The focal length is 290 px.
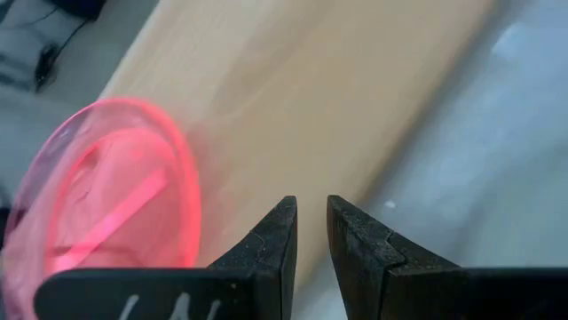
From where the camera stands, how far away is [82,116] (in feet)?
0.679

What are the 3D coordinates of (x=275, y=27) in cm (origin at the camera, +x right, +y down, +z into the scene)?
(-0.6, -8.2, 17.3)

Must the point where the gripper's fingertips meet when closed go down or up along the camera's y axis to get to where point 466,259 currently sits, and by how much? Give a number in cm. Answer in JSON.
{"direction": "down", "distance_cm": 2.8}

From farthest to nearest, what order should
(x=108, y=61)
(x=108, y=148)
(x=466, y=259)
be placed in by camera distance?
(x=108, y=61), (x=108, y=148), (x=466, y=259)

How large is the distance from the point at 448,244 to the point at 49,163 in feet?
0.902

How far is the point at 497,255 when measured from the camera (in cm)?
13.2

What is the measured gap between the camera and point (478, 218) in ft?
0.465

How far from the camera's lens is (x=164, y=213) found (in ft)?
0.571

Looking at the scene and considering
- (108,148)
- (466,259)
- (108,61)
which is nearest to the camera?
(466,259)

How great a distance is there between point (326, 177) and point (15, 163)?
2493 millimetres

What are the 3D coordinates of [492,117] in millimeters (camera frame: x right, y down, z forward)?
(112, -25, 155)

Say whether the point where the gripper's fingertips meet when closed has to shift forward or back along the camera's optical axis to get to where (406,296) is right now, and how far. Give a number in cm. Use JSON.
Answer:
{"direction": "back", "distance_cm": 5.9}

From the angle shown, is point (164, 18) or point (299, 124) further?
point (164, 18)

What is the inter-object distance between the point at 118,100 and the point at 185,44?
6.2 centimetres

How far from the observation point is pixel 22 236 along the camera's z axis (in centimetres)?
21.5

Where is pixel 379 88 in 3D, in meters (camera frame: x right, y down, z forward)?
(0.047, -0.037, 0.144)

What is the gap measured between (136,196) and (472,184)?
19.8 cm

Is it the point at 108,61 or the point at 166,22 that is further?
the point at 108,61

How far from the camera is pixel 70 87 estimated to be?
183.4 centimetres

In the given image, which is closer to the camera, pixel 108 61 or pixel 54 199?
pixel 54 199

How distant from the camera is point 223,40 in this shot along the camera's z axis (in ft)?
0.612

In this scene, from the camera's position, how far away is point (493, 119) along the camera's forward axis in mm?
154

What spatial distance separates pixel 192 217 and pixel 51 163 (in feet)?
0.435

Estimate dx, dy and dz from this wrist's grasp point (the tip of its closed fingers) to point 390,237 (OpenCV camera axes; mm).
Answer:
(16, 0, -38)

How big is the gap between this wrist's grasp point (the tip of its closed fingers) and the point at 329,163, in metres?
0.043

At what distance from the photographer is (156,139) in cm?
18.5

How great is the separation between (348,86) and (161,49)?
0.461 ft
